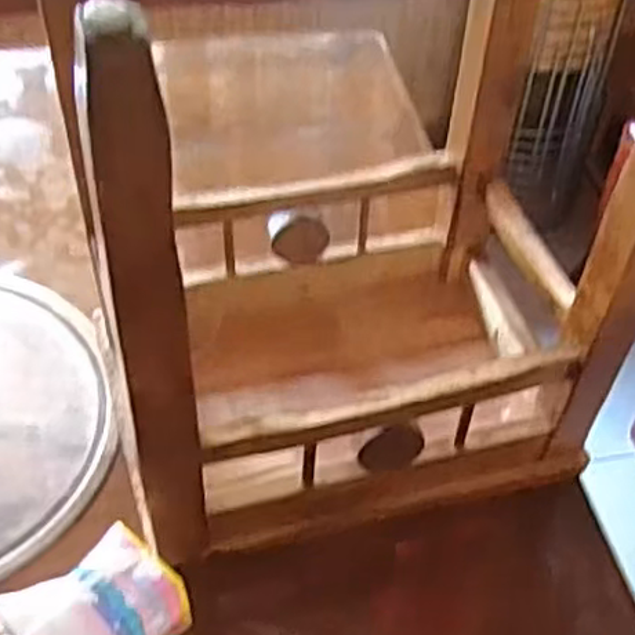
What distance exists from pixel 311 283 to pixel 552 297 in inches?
9.80

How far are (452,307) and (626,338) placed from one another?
264 millimetres

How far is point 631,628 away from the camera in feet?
2.207

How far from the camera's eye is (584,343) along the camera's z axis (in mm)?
660

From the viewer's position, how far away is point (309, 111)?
4.030 ft

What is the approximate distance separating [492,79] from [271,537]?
0.412 meters

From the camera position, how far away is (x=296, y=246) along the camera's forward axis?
85.1 cm

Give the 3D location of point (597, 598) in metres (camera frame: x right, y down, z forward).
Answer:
(0.233, 0.232, 0.696)

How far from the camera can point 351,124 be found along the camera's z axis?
124.0 centimetres

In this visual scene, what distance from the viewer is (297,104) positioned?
122.2 centimetres

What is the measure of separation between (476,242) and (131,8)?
0.539 meters

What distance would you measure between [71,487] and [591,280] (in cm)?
45.5

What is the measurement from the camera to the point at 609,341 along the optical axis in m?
0.661

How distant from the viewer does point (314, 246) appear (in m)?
0.853

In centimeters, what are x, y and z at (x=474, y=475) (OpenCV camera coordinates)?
(13.3, 13.4, 73.2)

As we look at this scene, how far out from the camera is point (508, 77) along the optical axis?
76.2cm

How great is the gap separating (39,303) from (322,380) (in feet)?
1.048

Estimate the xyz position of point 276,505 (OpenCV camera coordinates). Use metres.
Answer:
(-0.032, 0.149, 0.684)
